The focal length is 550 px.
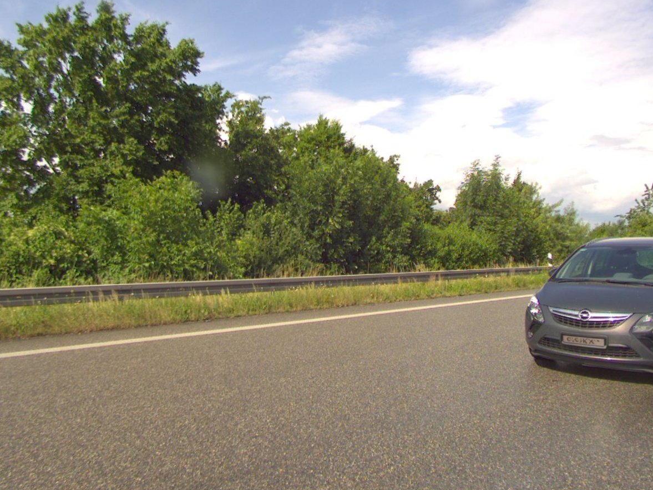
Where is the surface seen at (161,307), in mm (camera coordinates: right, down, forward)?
(-3304, 1206, 10745)

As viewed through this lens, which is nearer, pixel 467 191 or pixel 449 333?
pixel 449 333

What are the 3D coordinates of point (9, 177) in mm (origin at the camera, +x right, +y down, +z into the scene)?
(-11212, -2286, 18415)

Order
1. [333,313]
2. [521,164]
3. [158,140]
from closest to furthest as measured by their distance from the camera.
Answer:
[333,313]
[158,140]
[521,164]

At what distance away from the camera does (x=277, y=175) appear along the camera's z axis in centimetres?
2405

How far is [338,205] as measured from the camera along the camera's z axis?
19.3 meters

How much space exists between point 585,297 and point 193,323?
6.76 metres

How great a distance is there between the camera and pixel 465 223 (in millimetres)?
25566

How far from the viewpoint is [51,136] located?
1823 cm

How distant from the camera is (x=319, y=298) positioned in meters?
13.9

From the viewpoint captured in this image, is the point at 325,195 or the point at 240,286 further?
the point at 325,195

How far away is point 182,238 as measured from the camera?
14194mm

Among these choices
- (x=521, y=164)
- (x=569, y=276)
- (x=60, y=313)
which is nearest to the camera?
(x=569, y=276)

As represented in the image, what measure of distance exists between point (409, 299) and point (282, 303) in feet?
15.2

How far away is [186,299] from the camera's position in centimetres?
1146

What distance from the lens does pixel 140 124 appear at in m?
19.3

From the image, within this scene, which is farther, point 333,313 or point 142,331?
point 333,313

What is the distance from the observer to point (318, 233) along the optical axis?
1919cm

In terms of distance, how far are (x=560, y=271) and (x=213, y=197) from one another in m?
15.3

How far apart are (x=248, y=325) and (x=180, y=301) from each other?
184 cm

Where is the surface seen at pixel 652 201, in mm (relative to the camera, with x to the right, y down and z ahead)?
(35893, -4645, 65402)

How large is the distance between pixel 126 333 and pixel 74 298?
157cm

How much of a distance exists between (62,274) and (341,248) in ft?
31.3
